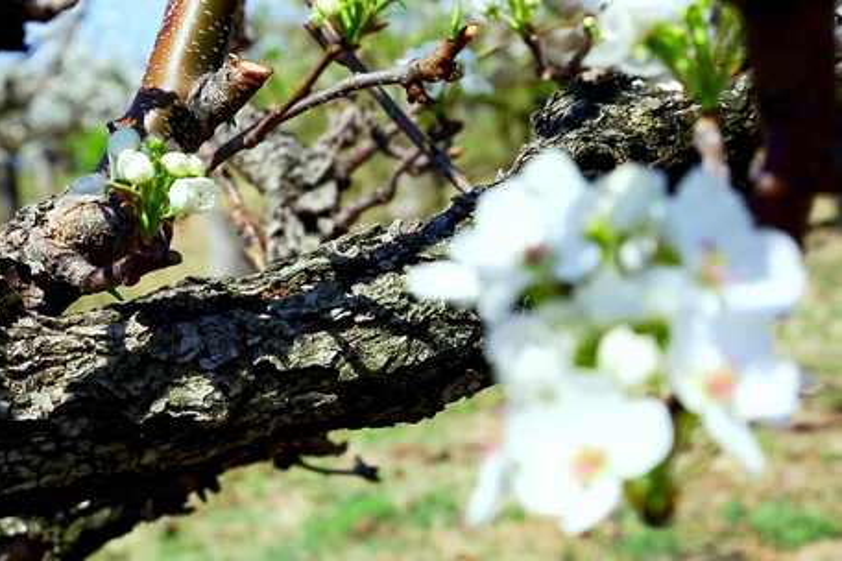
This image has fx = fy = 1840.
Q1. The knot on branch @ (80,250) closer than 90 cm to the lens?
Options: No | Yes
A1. Yes

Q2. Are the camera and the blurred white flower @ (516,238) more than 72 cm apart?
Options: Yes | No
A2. No

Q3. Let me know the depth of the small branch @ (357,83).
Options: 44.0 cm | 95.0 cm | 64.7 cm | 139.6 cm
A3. 64.7 cm

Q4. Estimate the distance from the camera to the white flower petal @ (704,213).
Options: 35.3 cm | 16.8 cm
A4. 35.3 cm

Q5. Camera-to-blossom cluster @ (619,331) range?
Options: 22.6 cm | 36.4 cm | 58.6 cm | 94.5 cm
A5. 36.4 cm

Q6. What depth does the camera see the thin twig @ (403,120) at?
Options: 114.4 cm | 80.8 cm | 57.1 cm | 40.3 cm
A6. 80.8 cm

